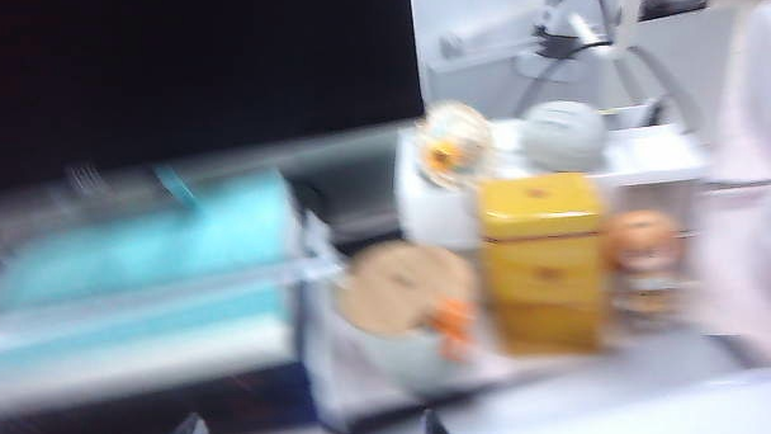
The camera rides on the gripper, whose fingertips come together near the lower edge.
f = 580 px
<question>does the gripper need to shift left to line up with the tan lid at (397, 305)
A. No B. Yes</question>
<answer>A.</answer>
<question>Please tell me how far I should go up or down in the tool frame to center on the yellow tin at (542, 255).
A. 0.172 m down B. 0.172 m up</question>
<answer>A.</answer>
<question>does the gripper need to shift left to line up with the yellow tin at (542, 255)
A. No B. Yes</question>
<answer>A.</answer>
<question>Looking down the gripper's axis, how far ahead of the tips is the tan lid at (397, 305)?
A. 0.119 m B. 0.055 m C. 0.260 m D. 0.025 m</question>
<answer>C.</answer>
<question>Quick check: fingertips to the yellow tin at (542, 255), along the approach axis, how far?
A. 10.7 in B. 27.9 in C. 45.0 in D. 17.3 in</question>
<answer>A.</answer>
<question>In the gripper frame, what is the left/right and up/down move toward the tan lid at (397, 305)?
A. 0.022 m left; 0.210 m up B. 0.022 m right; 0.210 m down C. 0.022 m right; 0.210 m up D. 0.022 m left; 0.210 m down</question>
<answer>B.</answer>
